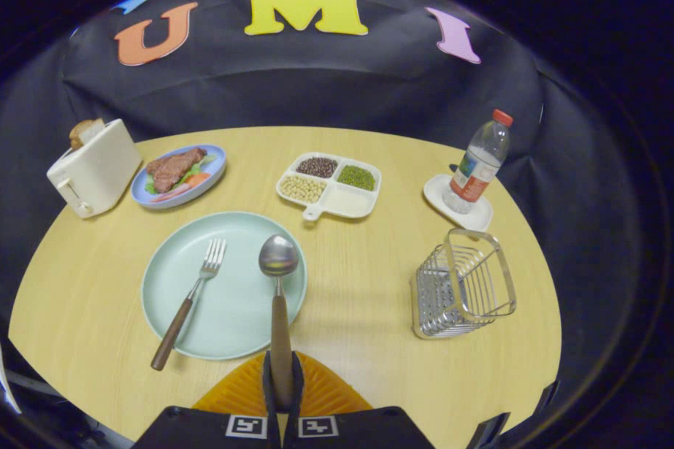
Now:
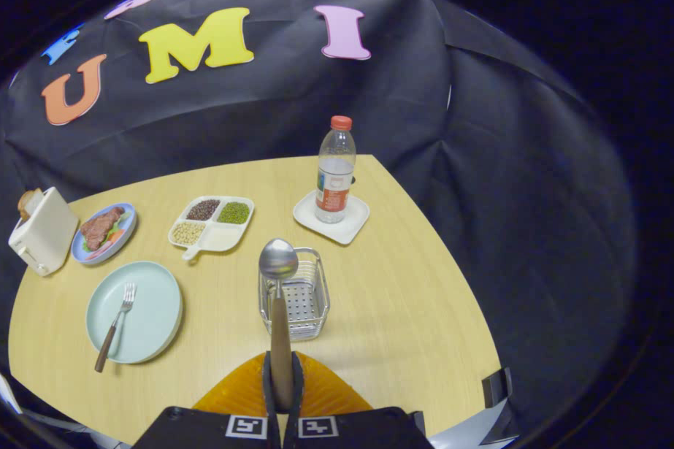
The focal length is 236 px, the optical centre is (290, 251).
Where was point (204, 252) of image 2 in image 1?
[327, 215]
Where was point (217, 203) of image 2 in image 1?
[334, 163]
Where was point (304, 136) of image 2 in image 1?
[411, 119]
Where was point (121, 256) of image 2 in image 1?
[204, 202]
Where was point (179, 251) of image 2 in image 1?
[290, 208]
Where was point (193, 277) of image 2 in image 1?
[310, 244]
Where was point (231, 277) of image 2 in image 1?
[362, 251]
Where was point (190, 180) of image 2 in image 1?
[291, 136]
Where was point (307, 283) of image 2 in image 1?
[455, 273]
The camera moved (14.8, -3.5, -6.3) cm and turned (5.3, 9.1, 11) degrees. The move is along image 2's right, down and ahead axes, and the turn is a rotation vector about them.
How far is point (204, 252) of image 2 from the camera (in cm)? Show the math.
Same point in image 1: (327, 215)
Lens distortion: small
Without the rotation = (327, 215) rotated by (-5.3, -9.1, -11) degrees = (284, 235)
Parallax in x = 284 − 204 = 80 px
Pixels from centre = 284 − 290 = -6 px
Depth = (focal length × move right − pixels from centre × move ahead) / parallax = (236 × 14.8 − (-6) × (-6.3)) / 80 = (3492.8 − 37.8) / 80 = 3455 / 80 = 43.2 cm
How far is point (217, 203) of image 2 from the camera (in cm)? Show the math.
Same point in image 1: (334, 163)
Lens distortion: too large to triangulate
Depth by eye ≈ 50.7 cm
